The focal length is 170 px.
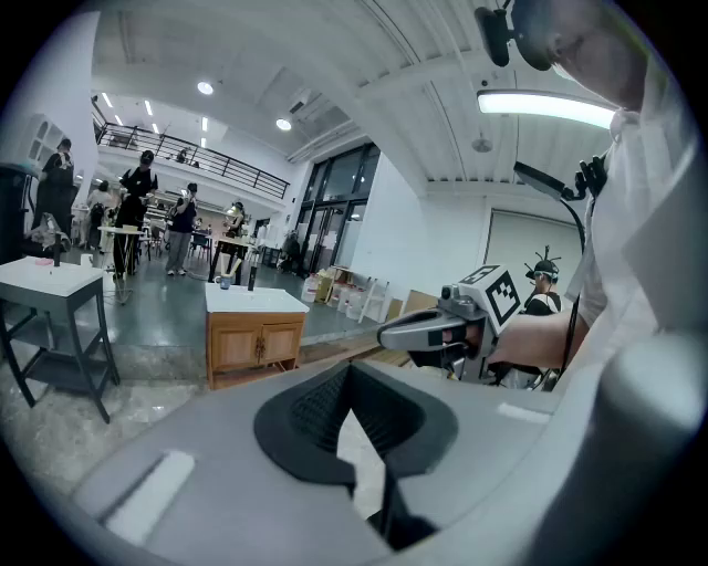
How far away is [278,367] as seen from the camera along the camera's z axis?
132.0cm

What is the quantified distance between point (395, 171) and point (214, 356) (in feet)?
13.515

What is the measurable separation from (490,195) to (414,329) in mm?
3103

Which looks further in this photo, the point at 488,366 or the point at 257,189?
the point at 257,189

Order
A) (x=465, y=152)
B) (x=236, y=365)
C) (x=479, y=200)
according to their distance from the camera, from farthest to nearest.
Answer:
(x=479, y=200)
(x=465, y=152)
(x=236, y=365)

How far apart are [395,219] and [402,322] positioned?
129.77 inches

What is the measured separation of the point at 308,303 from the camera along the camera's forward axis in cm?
298.7

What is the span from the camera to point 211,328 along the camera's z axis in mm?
694

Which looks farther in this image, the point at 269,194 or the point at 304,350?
the point at 269,194

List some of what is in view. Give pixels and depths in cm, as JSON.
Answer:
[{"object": "cabinet", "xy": [256, 344], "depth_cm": 89.5}, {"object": "cup", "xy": [224, 282], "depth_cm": 93.9}]

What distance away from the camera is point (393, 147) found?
1.791 m

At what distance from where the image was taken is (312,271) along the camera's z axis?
5261mm

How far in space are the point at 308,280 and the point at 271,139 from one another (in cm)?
662.2

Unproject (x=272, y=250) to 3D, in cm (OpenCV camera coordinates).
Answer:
(-310.8, -126.1, 635.1)

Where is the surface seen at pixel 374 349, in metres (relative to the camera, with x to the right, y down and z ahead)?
(0.317, 0.880, 2.043)

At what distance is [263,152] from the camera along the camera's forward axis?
18.041ft

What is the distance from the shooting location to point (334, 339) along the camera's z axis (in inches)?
80.46

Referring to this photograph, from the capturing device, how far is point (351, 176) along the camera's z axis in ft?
15.509
